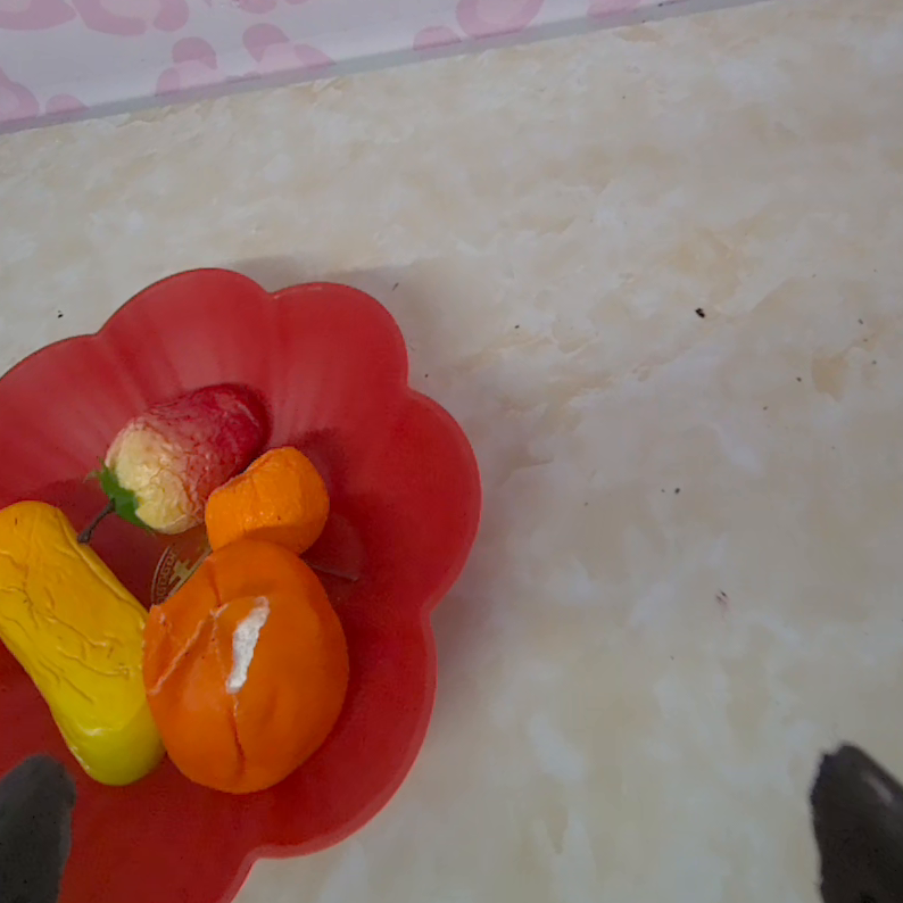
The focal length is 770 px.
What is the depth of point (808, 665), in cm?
28.0
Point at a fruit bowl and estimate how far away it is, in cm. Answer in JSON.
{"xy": [171, 842], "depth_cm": 26.1}
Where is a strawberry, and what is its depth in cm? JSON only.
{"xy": [193, 438], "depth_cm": 33.7}
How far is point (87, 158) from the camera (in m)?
0.519
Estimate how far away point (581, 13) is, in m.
0.512
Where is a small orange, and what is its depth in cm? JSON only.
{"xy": [247, 647], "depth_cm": 25.4}
